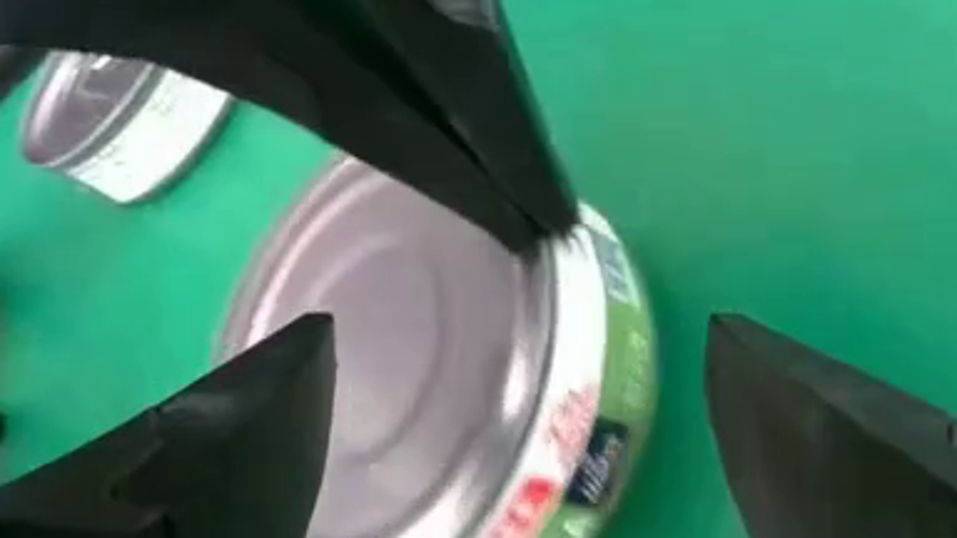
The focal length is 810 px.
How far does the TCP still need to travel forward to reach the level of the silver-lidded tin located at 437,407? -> Ignoring sideways offset, the silver-lidded tin located at 437,407 is ahead of the fingertips along the approach axis by 0.8 centimeters.
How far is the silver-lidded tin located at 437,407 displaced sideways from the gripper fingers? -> Relative to the jaws, the side-to-side position of the silver-lidded tin located at 437,407 is 1.3 centimeters left.
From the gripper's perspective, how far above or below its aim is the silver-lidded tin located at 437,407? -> In the eye-in-hand camera, the up/down gap between the gripper's aim and the silver-lidded tin located at 437,407 is 1.6 centimeters down.
